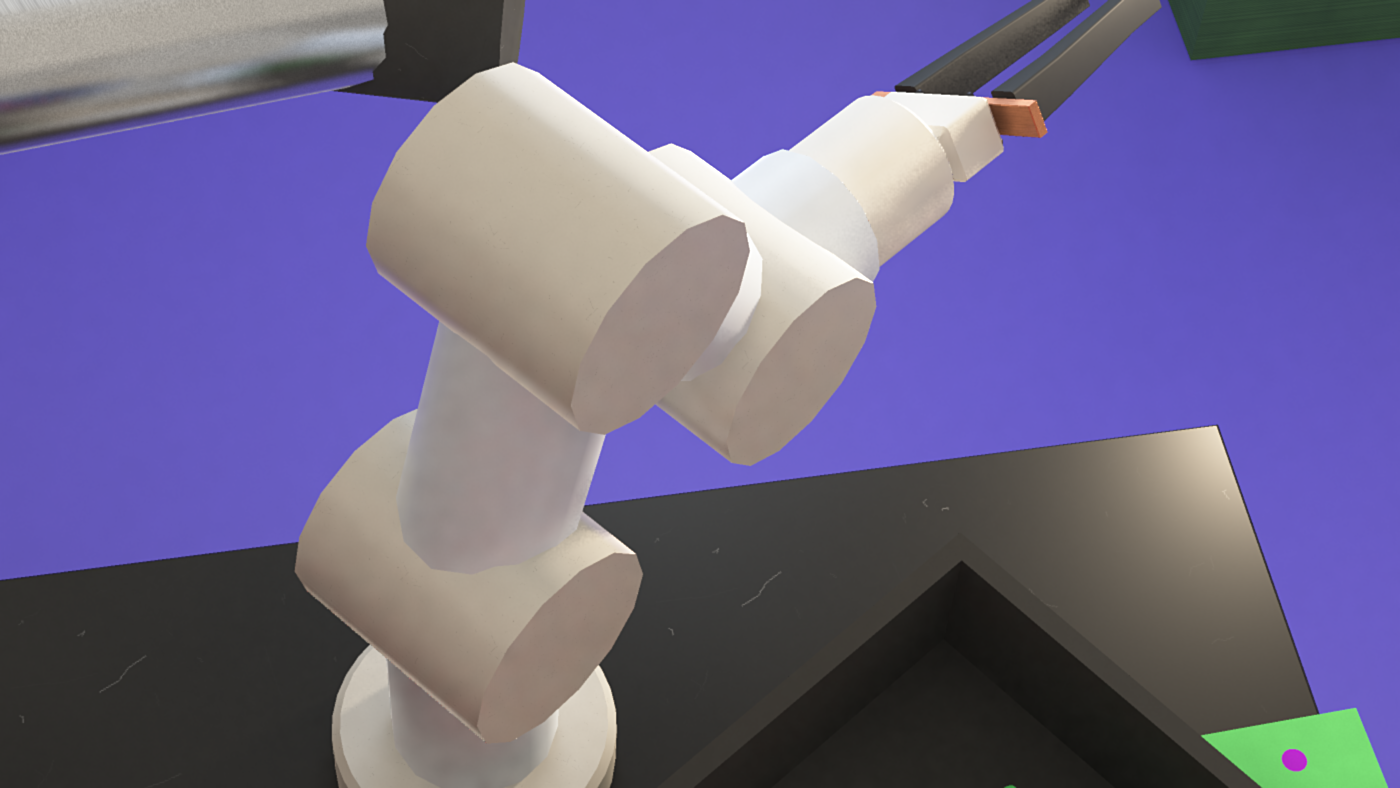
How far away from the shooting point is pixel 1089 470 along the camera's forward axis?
4.788ft

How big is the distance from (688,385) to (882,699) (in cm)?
22.8

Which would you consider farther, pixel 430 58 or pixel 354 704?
pixel 354 704

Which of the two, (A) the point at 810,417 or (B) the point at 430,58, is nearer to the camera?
(B) the point at 430,58

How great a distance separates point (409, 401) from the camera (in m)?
2.238

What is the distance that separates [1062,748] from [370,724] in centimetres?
32.8

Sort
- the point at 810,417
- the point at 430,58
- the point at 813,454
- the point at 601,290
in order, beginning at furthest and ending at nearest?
the point at 813,454, the point at 810,417, the point at 430,58, the point at 601,290

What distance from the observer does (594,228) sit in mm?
1042

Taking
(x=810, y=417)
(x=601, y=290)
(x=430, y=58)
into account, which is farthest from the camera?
(x=810, y=417)

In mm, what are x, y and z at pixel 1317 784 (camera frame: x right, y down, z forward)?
(294, 186, 1358)

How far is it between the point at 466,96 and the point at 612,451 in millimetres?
1154

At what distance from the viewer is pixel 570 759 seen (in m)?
1.308

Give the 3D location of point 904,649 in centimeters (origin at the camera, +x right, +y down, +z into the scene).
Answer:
(9.7, 12.1, 135.6)

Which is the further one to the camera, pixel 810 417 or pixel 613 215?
pixel 810 417

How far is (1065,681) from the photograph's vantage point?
132.6 centimetres

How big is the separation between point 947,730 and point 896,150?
0.282 meters

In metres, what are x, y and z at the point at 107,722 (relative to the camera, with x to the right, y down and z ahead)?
(-0.280, 0.155, 1.349)

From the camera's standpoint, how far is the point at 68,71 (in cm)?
112.5

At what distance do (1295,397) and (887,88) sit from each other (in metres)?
0.446

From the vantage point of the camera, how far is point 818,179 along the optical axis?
1268 mm

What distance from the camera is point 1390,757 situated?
2093mm

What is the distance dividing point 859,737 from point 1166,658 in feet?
0.527

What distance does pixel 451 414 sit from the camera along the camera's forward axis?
44.05 inches
